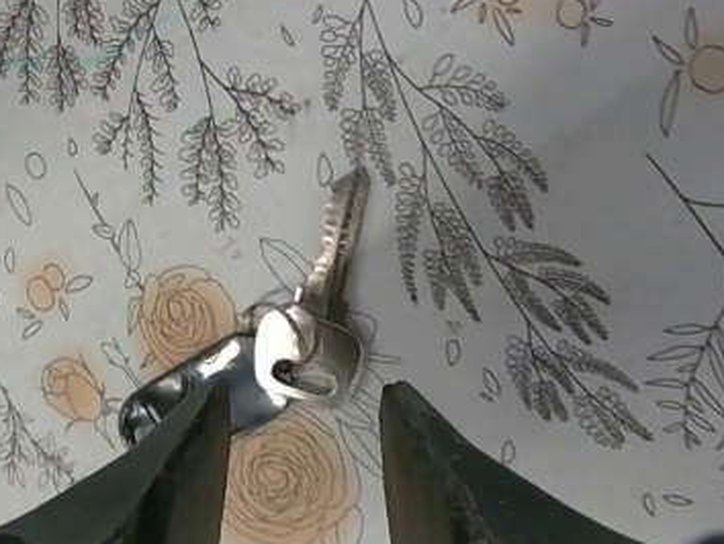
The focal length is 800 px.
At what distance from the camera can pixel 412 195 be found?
170 mm

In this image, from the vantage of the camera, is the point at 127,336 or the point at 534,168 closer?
the point at 534,168

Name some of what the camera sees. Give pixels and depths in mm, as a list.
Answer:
- silver blade (342, 246): 175 mm

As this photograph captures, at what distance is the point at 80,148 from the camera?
0.19 meters

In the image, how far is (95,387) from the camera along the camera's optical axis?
0.653ft

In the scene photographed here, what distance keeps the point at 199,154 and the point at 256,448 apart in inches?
2.78

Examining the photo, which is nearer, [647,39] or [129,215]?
[647,39]

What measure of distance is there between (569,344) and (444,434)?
0.06 metres

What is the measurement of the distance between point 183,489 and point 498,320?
0.301ft

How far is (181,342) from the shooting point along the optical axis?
0.19 meters

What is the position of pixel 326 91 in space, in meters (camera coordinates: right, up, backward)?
(-0.008, 0.038, -0.171)

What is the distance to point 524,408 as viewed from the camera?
17.1 centimetres

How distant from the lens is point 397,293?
17.4cm

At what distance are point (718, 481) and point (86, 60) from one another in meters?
0.17

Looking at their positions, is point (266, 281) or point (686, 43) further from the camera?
point (266, 281)

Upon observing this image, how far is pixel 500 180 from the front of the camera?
6.47 inches

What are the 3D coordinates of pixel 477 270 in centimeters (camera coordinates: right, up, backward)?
(2.4, 0.0, -16.8)

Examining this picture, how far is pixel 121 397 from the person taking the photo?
0.648ft
